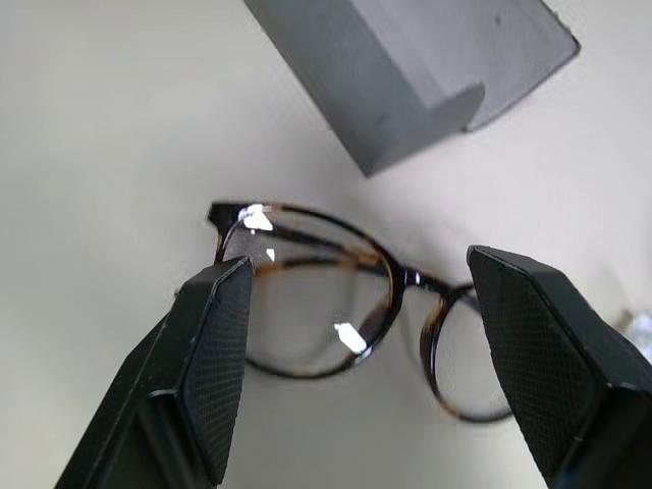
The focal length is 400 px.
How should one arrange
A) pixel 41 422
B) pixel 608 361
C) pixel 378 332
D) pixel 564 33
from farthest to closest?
1. pixel 564 33
2. pixel 378 332
3. pixel 41 422
4. pixel 608 361

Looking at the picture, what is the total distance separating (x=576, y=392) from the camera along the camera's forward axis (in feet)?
0.20

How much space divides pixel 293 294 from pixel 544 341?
0.07 m

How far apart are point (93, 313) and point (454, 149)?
0.14 meters

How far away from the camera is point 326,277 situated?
12.9 centimetres

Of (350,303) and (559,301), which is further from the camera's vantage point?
(350,303)

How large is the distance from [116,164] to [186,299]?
0.07 m

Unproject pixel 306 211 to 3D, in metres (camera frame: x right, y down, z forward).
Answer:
(-0.004, -0.011, 0.135)

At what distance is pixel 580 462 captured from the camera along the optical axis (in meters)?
0.06

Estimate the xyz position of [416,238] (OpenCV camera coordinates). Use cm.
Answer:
(3.5, -0.2, 14.5)

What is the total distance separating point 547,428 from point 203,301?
0.208 feet

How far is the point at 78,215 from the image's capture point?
111 mm

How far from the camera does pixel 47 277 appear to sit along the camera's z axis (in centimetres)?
10.3

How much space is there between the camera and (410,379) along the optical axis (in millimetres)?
124

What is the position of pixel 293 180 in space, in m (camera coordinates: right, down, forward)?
(-0.009, -0.022, 0.138)

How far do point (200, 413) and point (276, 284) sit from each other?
0.202 feet

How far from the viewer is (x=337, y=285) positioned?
0.425ft

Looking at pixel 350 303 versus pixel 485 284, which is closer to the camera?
pixel 485 284

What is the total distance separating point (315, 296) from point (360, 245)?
0.03 metres

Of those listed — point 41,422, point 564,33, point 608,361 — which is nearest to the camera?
point 608,361

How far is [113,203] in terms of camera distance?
0.12m

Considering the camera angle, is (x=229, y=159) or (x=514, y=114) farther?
(x=514, y=114)

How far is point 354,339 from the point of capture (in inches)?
4.90
